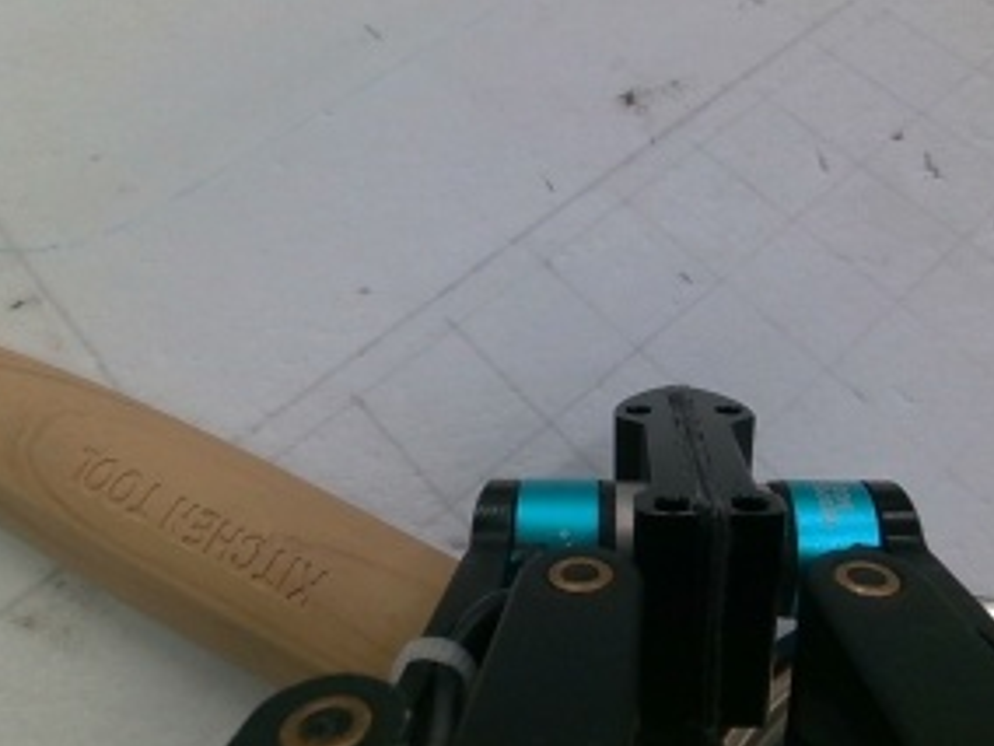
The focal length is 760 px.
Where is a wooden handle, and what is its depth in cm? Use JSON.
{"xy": [274, 572], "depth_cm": 8.4}
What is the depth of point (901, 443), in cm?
11.8
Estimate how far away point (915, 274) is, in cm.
13.2
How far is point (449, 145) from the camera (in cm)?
14.4
